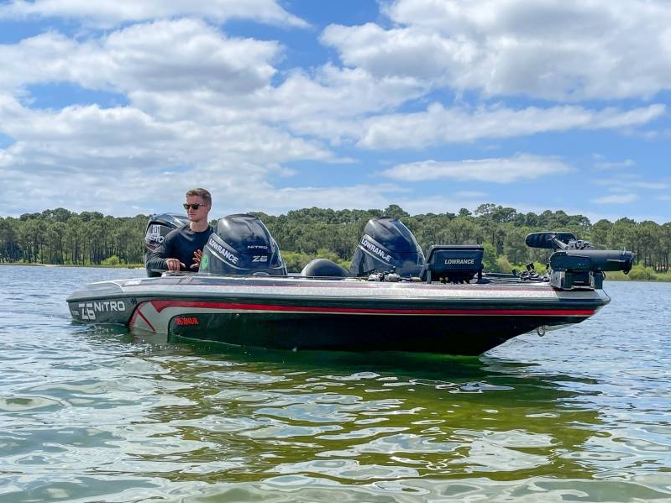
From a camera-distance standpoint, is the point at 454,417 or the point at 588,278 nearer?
the point at 454,417

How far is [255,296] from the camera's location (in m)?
6.88

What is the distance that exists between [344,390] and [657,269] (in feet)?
240

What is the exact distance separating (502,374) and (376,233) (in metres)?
2.73

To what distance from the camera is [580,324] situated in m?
13.4

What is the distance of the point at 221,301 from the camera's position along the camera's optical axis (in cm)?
718

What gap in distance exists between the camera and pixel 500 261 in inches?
1781

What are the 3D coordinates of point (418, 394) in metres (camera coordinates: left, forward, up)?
(-0.64, 5.32, -1.11)

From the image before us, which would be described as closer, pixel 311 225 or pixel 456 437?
pixel 456 437

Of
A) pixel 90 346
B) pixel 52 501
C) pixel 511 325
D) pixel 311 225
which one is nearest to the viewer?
pixel 52 501

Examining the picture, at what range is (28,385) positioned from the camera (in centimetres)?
528

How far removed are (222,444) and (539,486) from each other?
1.70 metres

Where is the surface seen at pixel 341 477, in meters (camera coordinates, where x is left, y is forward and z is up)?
(-0.03, 3.32, -1.09)

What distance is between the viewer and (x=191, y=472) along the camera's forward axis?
11.0 ft

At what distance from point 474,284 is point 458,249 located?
0.46 meters

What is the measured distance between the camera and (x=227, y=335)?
748cm

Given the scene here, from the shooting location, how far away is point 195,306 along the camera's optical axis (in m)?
7.52

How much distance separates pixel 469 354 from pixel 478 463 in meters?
3.40

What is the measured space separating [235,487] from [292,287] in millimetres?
3635

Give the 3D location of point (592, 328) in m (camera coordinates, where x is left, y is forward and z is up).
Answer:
(-4.71, 12.59, -1.42)

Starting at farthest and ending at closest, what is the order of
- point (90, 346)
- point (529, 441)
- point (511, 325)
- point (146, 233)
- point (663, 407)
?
point (146, 233)
point (90, 346)
point (511, 325)
point (663, 407)
point (529, 441)

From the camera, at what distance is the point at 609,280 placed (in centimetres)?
6277

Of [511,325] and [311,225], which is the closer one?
[511,325]
